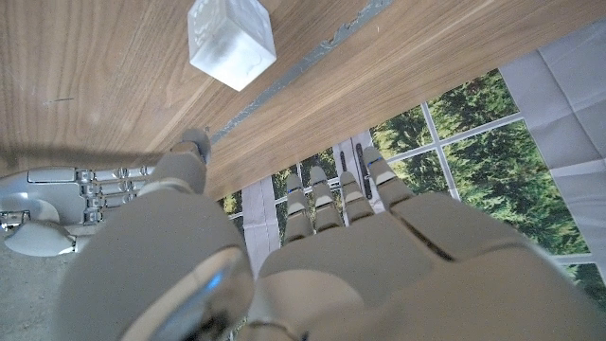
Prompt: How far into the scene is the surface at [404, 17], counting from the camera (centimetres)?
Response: 23.9 centimetres

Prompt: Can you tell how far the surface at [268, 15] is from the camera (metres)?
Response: 0.202 metres

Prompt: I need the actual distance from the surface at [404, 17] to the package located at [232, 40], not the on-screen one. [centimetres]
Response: 19.9 centimetres

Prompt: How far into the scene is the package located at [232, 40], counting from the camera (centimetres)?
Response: 16.8 centimetres

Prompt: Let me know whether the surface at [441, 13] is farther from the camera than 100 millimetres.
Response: yes

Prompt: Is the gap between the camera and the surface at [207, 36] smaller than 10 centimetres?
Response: no

